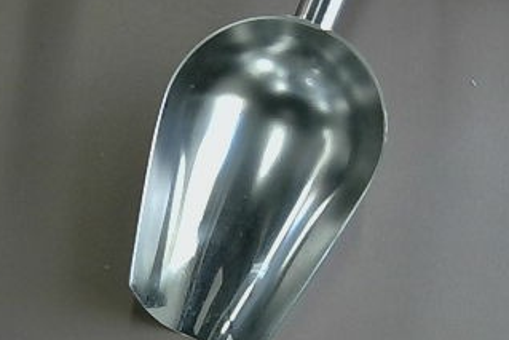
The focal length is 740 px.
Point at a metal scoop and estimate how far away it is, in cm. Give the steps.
Pixel: (272, 128)
Edge pixels: (179, 68), (385, 120)
Size in the image = sqrt((385 - 179)**2 + (120 - 68)**2) = 212 px
Physical size ~ 9.1 cm
Depth = focal length * physical size / size in the image = 740 * 9.1 / 212 = 31.8 cm
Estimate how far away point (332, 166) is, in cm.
32.9
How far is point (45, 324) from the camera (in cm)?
34.8
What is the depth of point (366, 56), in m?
0.364
